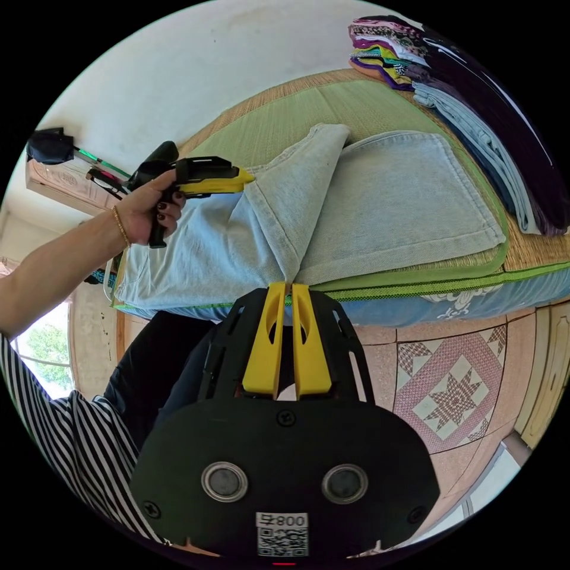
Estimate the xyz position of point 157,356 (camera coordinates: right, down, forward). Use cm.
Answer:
(-29.2, 15.0, 28.8)

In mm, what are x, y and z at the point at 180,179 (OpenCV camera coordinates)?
(-134, -139, 156)

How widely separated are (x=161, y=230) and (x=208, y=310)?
146 millimetres

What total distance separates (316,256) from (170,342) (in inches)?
14.65

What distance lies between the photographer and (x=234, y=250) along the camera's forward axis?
21.2cm

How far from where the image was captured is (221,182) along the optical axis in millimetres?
184

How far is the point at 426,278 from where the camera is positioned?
5.01 inches

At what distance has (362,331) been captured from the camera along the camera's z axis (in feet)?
1.917

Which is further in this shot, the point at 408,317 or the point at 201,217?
the point at 201,217

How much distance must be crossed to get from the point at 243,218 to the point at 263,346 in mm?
211

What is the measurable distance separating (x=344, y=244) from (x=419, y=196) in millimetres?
114

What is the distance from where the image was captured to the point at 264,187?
7.58 inches

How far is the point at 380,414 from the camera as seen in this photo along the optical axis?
4.3 centimetres

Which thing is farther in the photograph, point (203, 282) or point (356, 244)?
point (203, 282)

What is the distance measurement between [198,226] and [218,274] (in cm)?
13.9

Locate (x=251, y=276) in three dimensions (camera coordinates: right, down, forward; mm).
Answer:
(-42, -16, 195)

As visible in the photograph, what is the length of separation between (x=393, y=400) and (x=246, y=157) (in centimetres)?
90.7

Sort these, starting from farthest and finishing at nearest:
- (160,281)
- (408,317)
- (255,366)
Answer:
1. (160,281)
2. (408,317)
3. (255,366)

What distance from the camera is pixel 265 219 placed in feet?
0.606

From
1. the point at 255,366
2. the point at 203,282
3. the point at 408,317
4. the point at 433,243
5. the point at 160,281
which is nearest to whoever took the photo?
the point at 255,366

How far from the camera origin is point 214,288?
22.7 centimetres

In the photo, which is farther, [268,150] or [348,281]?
[268,150]

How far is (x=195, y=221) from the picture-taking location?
0.973 ft
